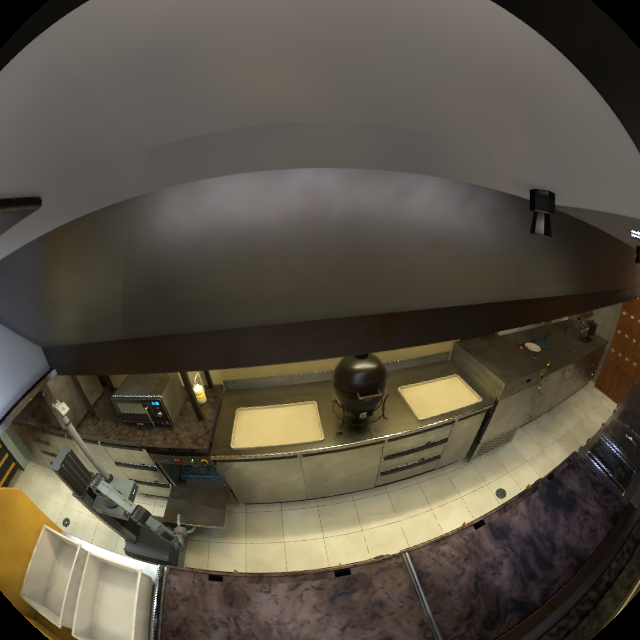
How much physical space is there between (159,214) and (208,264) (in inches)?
4.20

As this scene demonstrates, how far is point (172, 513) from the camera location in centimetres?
133.4

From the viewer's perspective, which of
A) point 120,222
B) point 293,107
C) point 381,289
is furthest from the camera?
point 381,289

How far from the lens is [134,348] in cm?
49.4

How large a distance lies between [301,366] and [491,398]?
170.3 centimetres

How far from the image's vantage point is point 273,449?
149.9 centimetres

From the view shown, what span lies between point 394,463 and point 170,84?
7.340 feet

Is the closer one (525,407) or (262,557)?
(262,557)

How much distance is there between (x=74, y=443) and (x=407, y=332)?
9.203 feet

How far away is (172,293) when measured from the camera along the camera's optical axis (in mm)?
361

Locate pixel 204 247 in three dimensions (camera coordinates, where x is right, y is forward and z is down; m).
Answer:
(-0.145, 0.287, -0.091)

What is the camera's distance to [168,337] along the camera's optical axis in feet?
1.638

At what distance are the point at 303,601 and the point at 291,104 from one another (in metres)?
1.383

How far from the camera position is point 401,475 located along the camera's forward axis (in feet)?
6.196

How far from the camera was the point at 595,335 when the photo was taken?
2.407 m

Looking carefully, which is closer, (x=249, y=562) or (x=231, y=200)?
(x=231, y=200)

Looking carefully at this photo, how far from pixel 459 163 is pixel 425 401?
2008 millimetres

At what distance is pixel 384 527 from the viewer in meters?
1.594

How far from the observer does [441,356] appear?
234.5 cm

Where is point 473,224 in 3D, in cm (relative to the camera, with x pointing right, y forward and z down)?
(22.6, 30.6, -14.0)

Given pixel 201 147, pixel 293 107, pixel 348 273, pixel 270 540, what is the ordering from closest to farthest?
pixel 293 107, pixel 201 147, pixel 348 273, pixel 270 540

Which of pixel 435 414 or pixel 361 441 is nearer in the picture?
pixel 361 441

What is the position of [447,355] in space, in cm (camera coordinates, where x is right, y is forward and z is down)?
(131.1, 235.6, 36.5)
